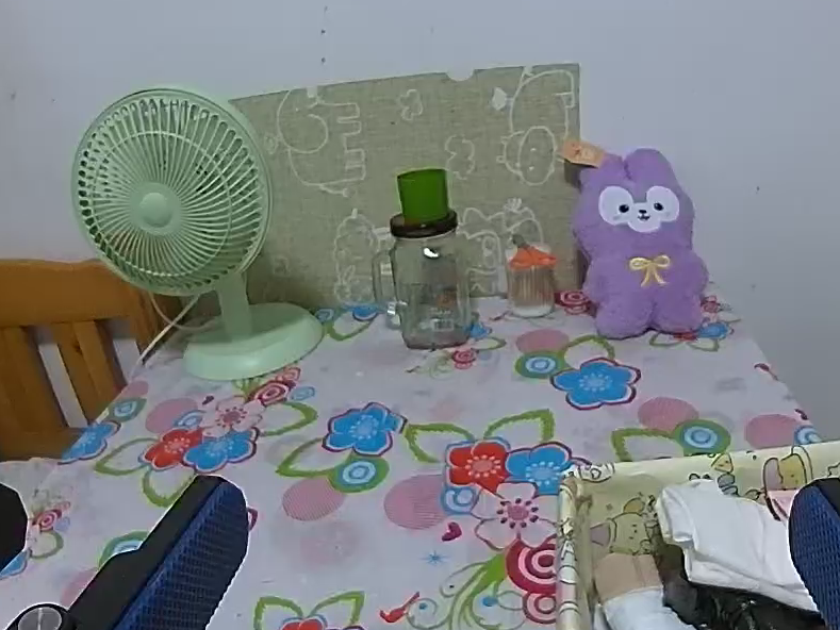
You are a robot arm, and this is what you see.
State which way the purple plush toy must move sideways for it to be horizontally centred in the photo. left
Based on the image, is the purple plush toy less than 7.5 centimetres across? no
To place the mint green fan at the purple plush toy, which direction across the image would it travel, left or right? right
